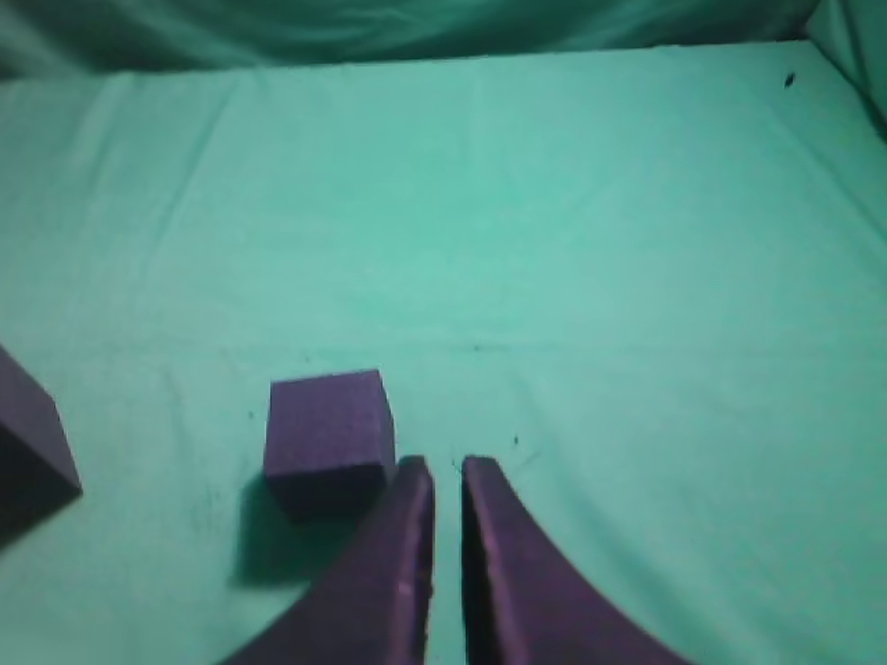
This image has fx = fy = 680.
(1) Would taping a card over the right half of the image leave the groove mostly uncovered?
Solution: yes
(2) Between the claim that the cube block located at x=327, y=435 is further left than the groove and the claim that the groove is further left than the cube block located at x=327, y=435, which is mistaken, the second claim or the first claim?
Solution: the first claim
